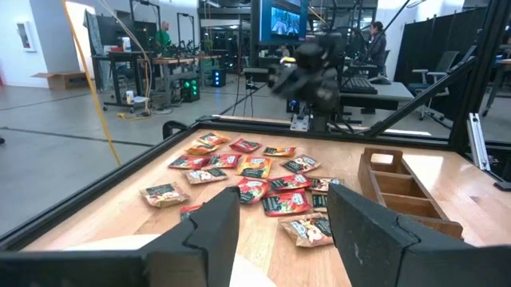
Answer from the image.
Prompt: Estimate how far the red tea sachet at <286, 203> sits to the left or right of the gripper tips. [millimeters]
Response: right 35 millimeters

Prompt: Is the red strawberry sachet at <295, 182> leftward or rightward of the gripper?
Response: right

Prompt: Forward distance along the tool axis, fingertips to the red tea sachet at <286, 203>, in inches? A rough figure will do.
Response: 10 inches

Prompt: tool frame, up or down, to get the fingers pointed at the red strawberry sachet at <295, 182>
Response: down

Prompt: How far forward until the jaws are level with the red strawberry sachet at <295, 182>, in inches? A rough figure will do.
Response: 13 inches

